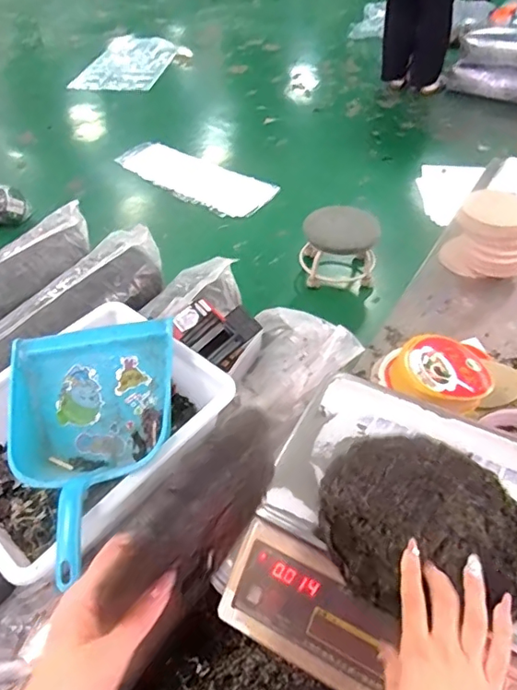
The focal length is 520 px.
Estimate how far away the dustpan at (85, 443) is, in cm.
68.2
